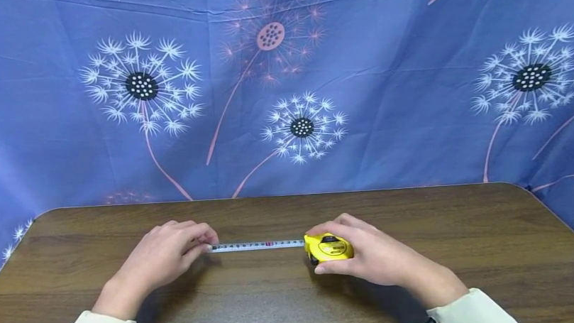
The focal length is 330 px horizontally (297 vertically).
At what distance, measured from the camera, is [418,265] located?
408 millimetres

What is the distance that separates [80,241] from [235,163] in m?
0.336

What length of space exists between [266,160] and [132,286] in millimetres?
348

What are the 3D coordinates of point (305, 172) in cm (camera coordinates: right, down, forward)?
(3.5, 2.5, 66.3)

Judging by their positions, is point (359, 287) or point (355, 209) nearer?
point (359, 287)

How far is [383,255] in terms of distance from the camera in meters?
0.422

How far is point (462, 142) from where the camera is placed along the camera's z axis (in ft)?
2.260

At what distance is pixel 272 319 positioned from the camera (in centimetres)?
46.4

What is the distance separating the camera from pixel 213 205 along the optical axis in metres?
0.670

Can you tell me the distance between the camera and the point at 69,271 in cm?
50.8

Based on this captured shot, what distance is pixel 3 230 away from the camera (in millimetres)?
513

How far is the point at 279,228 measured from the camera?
0.616 meters

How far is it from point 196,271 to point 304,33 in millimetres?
441

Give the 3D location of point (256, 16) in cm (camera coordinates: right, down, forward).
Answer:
(-4.1, -20.9, 44.1)

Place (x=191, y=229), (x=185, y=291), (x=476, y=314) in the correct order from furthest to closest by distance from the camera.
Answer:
(x=185, y=291) > (x=191, y=229) > (x=476, y=314)

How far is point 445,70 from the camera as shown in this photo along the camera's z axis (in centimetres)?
58.0

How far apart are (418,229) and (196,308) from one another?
0.421 m

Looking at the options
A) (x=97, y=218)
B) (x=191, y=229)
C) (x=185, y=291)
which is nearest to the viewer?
(x=191, y=229)

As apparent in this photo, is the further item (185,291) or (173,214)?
(173,214)

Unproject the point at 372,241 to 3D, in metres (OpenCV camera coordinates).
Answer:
(0.109, 0.115, 0.439)

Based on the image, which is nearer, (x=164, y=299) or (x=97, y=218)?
(x=164, y=299)

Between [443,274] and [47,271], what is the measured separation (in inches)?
23.61

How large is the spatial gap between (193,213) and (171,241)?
0.728 feet
